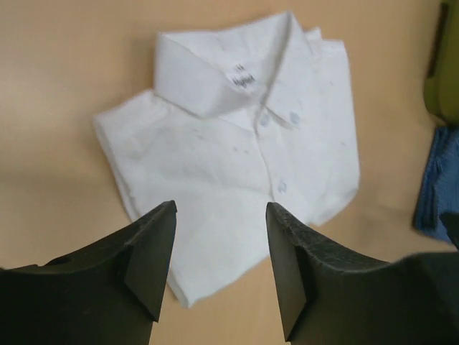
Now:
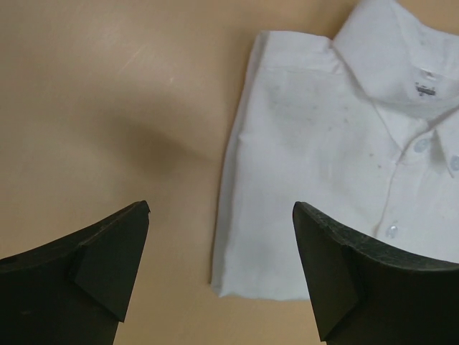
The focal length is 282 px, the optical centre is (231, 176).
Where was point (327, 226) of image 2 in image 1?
on the gripper
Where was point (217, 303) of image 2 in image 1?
hidden
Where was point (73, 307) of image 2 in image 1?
on the gripper
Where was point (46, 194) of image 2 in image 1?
out of view
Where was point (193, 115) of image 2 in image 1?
out of view
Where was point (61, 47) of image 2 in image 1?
out of view
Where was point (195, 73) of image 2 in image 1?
out of view
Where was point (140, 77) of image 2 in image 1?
out of view
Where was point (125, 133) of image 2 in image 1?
out of view
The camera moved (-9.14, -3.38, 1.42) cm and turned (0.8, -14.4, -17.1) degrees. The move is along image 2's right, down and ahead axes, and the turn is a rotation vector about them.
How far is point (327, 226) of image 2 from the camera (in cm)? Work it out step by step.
In image 1: it moves with the camera, so can't triangulate
Estimated depth ≈ 10.4 cm
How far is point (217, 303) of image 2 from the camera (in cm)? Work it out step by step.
In image 1: hidden, so can't triangulate
Estimated depth ≈ 22.9 cm
